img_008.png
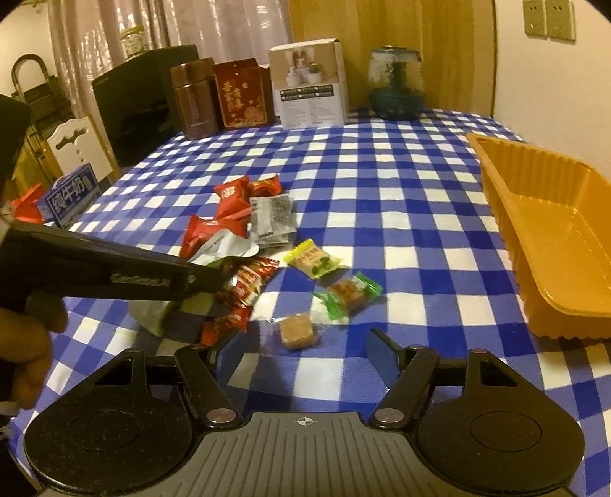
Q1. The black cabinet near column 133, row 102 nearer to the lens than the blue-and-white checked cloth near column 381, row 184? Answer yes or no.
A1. no

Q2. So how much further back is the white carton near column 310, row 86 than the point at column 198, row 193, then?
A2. The white carton near column 310, row 86 is farther by 4.2 in.

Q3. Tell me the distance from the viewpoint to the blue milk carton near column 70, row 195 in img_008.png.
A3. I'd estimate 26.7 in.

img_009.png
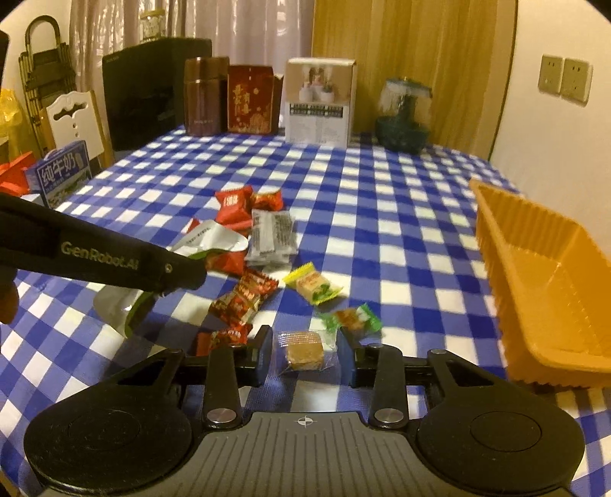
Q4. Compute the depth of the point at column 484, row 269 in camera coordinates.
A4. Its depth is about 10.9 in.

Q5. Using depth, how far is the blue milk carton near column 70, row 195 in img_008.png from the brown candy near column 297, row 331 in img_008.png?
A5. The distance is about 37.1 in.

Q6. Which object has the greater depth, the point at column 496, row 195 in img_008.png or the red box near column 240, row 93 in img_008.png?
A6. the red box near column 240, row 93 in img_008.png

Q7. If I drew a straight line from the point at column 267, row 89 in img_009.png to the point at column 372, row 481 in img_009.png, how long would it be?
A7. That's roughly 25.6 in.

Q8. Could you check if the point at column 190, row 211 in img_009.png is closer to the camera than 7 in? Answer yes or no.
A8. no

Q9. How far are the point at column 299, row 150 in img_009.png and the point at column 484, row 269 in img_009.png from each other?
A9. Just about 16.0 in.

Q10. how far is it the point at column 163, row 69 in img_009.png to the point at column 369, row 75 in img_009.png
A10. I'd say 24.1 in.

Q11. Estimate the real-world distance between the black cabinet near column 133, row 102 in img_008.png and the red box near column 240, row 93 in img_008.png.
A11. The distance is about 19.2 in.

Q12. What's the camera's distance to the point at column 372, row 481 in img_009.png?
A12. Looks like 1.5 in.

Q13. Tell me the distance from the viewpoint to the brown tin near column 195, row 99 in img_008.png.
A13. That's 21.5 in.

